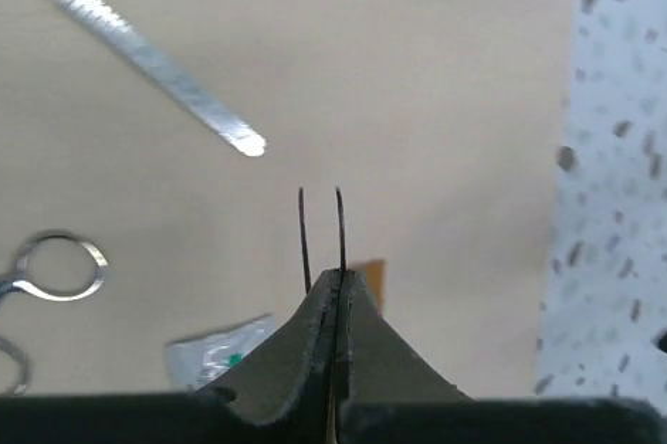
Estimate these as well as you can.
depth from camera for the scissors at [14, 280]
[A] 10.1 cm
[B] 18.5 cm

B

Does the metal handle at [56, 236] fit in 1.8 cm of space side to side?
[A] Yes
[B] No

B

